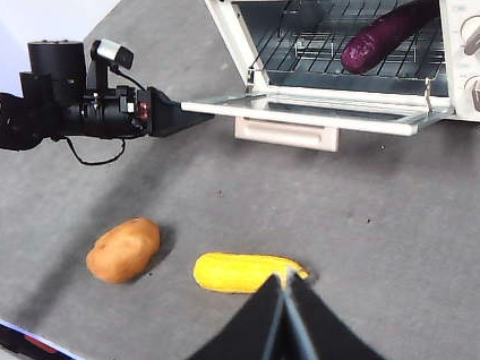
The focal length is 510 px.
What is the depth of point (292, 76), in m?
0.732
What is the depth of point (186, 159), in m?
0.750
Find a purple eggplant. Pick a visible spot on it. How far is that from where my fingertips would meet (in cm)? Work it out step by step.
Where the fingertips would meet: pixel (286, 286), depth: about 13.4 cm
Purple eggplant: pixel (390, 34), depth: about 57.8 cm
Forward = object depth - fingertip depth = 57.8 - 13.4 = 44.4 cm
Right of the fingertips: about 11.7 cm
Down from the fingertips: about -19.9 cm
Straight-line distance = sqrt(forward^2 + right^2 + down^2) = sqrt(44.4^2 + 11.7^2 + (-19.9)^2) = 50.0 cm
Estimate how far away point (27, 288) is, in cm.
68.2
